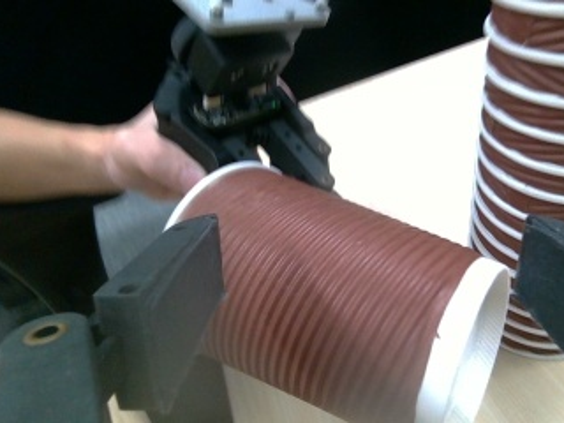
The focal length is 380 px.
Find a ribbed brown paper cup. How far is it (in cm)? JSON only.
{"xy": [358, 318], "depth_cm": 11.7}
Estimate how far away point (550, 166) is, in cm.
14.8
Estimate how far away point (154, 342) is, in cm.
6.8
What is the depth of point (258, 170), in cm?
16.5
